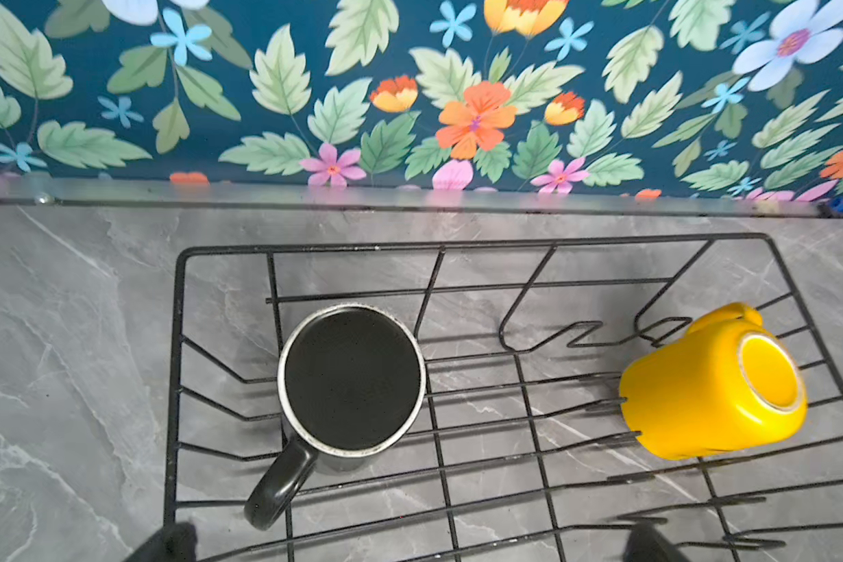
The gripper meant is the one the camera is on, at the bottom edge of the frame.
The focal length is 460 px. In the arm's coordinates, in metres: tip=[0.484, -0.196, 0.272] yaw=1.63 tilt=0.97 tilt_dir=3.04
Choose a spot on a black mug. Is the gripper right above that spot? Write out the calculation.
Black mug: pixel (349, 378)
Where the gripper would land: (323, 551)
Offset right in the image ≈ 0.000 m
Offset up in the image ≈ 0.077 m
Image right, in the arm's axes = (cos(yaw), sin(yaw)) = (cos(1.63), sin(1.63)) = (-0.059, 0.998)
Image up, in the arm's axes = (-sin(yaw), cos(yaw)) = (-0.998, -0.059)
Move = offset right × image right + offset up × image up = 0.000 × (-0.059, 0.998) + 0.077 × (-0.998, -0.059) = (-0.077, -0.005) m
Target = tip + move = (0.484, -0.196) + (-0.077, -0.005) = (0.407, -0.201) m
Distance to move = √((-0.077)² + (-0.005)²) = 0.077 m
Lined up (within 0.02 m)? 0.077 ≥ 0.02, so no
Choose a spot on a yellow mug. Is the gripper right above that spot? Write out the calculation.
Yellow mug: pixel (712, 385)
Where the gripper would land: (323, 551)
Offset right in the image ≈ 0.241 m
Offset up in the image ≈ 0.088 m
Image right, in the arm's axes = (cos(yaw), sin(yaw)) = (cos(1.63), sin(1.63)) = (-0.059, 0.998)
Image up, in the arm's axes = (-sin(yaw), cos(yaw)) = (-0.998, -0.059)
Move = offset right × image right + offset up × image up = 0.241 × (-0.059, 0.998) + 0.088 × (-0.998, -0.059) = (-0.102, 0.235) m
Target = tip + move = (0.484, -0.196) + (-0.102, 0.235) = (0.382, 0.039) m
Distance to move = √((-0.102)² + 0.235²) = 0.256 m
Lined up (within 0.02 m)? 0.256 ≥ 0.02, so no
